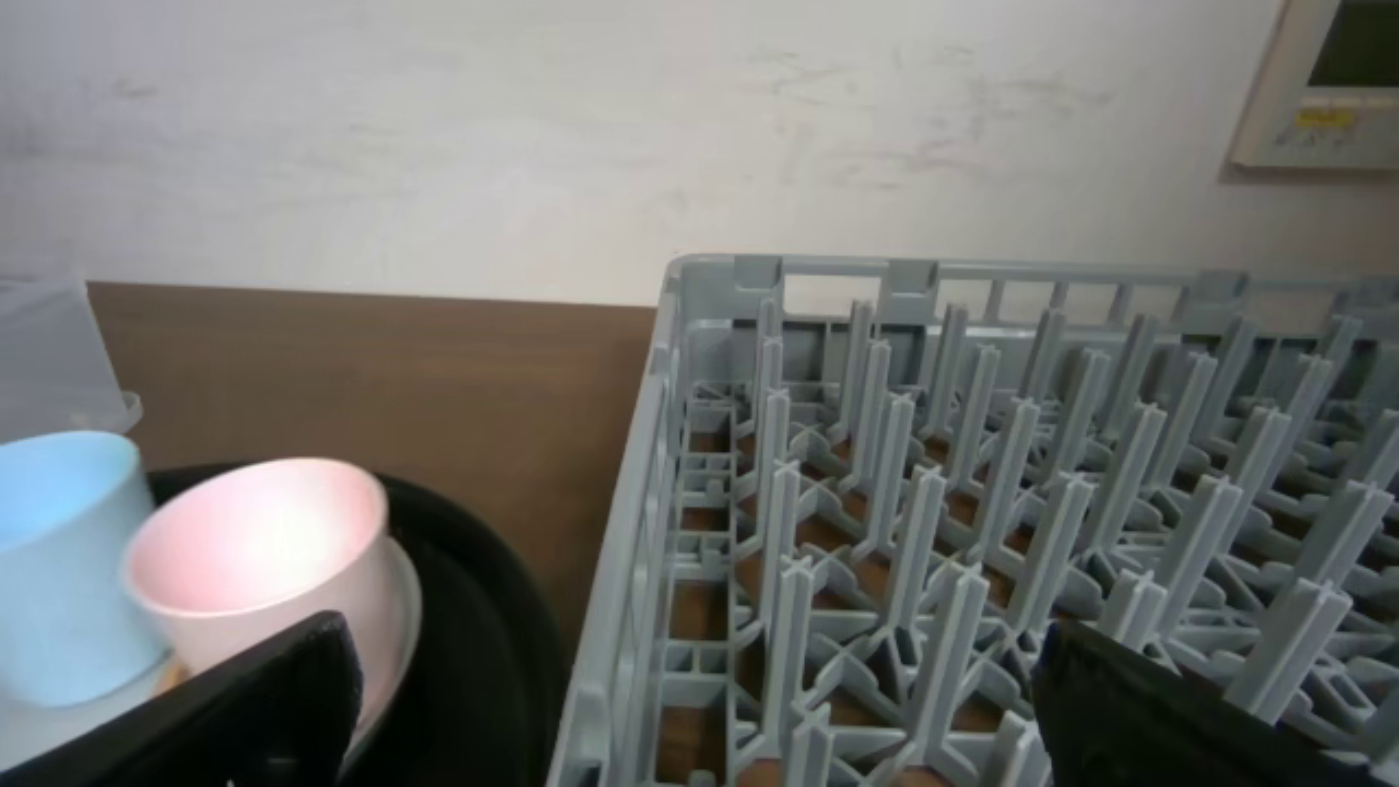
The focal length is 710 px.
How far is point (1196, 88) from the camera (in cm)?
51.2
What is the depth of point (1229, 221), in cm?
55.4
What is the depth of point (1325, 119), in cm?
50.5
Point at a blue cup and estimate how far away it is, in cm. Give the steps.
Position in the image: (79, 641)
Edge pixels: (83, 433), (83, 700)
Span in pixels = 700 − 433 = 267 px
True span ≈ 10.1 cm
Depth = focal length × true span ÷ span in pixels = 710 × 10.1 ÷ 267 = 26.9 cm
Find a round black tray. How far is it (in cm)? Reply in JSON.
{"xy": [477, 702], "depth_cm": 27.7}
